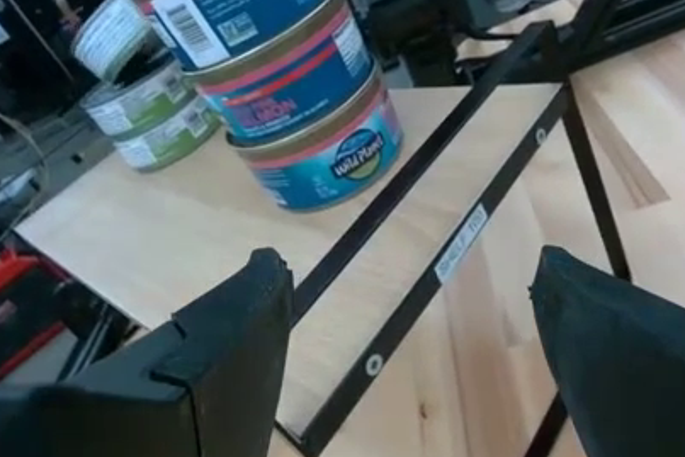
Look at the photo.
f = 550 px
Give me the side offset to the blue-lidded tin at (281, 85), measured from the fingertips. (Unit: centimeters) Left 4.4 cm.
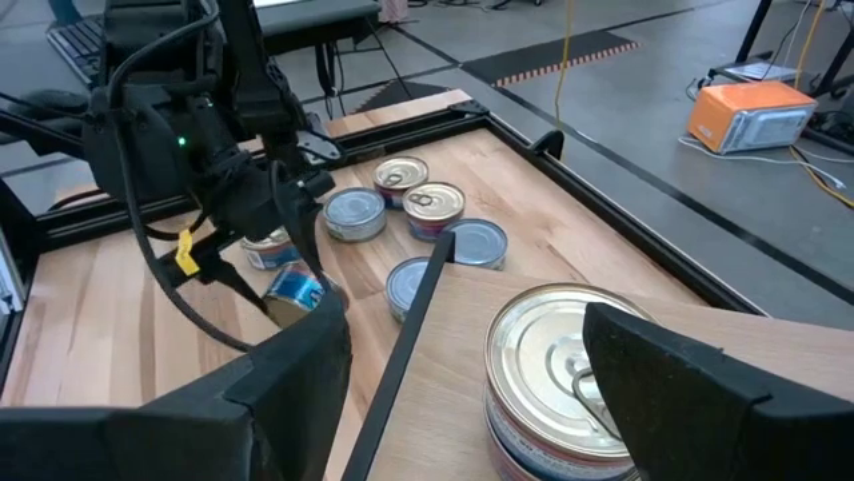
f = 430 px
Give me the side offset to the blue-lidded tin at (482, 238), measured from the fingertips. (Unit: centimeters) Right 4.8 cm.
